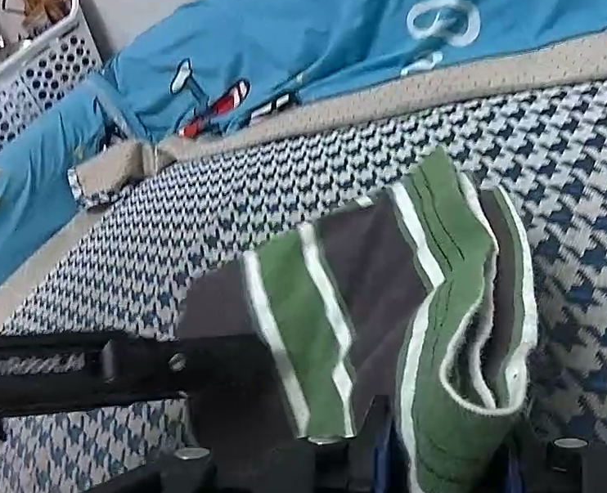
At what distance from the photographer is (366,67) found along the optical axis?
0.56m

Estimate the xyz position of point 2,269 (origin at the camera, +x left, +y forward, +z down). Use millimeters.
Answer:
(426, 783, 27)

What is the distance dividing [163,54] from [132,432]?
562mm

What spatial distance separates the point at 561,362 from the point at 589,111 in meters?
0.20

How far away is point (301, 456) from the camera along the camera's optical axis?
0.302ft

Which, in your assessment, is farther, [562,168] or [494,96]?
[494,96]

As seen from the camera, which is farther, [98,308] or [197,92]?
[197,92]

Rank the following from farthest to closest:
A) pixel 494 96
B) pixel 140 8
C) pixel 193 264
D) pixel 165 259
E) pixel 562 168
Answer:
pixel 140 8 → pixel 165 259 → pixel 193 264 → pixel 494 96 → pixel 562 168

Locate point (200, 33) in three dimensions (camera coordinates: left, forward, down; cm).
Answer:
(13.7, 72.7, -26.2)

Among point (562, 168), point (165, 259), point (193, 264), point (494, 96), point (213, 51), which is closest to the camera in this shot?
point (562, 168)

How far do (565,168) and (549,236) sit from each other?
0.06 m

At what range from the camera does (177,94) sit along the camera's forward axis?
2.650 feet

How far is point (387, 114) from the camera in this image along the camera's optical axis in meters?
0.54

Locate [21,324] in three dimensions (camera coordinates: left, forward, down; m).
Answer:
(0.343, 0.675, 0.088)

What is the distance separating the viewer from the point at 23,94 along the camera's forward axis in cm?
91.0

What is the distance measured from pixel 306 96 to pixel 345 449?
55.0cm

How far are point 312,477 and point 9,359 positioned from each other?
12.3cm

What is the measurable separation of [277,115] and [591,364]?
49.2 cm

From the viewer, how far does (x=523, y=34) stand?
43.7 centimetres

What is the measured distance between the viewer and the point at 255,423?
19.8 cm

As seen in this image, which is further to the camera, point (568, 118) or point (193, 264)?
point (193, 264)

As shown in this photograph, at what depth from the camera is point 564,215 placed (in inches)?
11.69

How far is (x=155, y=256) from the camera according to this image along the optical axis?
0.60 metres
